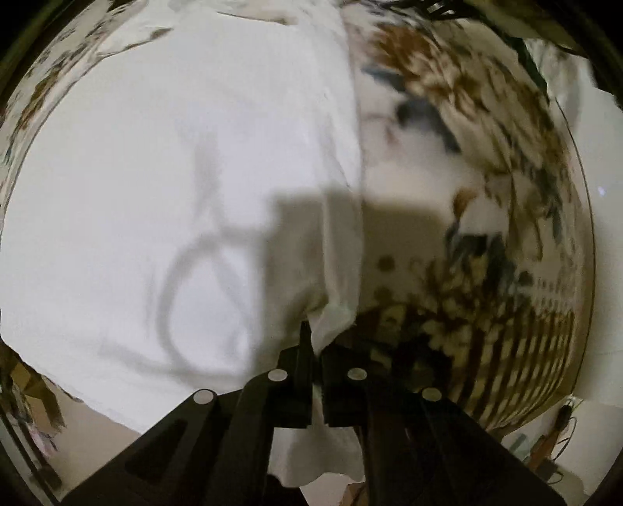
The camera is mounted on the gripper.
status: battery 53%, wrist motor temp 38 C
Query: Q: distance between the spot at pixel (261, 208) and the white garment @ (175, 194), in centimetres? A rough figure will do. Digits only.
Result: 4
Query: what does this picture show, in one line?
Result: A wrist-camera view of a black gripper holding white cloth over a floral-patterned surface.
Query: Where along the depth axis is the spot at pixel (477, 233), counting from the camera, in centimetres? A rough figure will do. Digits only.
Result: 11
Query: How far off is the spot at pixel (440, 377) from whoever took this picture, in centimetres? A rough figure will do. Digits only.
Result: 11
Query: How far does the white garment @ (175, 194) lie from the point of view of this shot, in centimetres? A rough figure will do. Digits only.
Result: 9
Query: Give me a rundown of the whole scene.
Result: A black two-finger gripper at the bottom is pinching the edge of a plain white cloth. Next to the cloth is a floral-patterned fabric in cream, brown and dark tones with a checked section near the bottom. Some clutter and a pale floor show at the lower corners, and a shadow falls across the fabric.
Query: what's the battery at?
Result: 53%
